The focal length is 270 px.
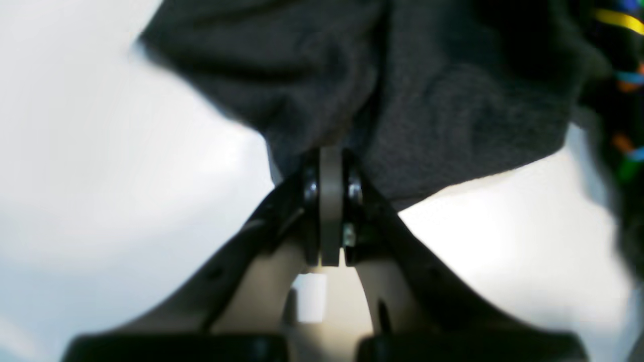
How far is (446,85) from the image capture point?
158 millimetres

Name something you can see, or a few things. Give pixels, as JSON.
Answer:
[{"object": "cloth", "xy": [402, 100]}]

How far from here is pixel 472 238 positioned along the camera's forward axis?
168 mm

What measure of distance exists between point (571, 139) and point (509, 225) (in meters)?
0.076

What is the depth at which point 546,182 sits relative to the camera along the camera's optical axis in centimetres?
17.7

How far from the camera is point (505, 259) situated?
0.550 feet

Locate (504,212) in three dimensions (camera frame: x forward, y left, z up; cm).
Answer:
(17.2, -11.2, -1.8)

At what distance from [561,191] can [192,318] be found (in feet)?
0.719

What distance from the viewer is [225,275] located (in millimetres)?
60

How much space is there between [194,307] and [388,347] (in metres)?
0.037

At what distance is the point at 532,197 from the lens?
0.175 m

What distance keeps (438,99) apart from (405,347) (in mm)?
147

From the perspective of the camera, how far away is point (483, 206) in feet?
0.560

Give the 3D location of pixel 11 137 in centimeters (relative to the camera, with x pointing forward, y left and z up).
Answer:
(13.4, 15.9, 2.3)

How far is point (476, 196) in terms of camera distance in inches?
6.74
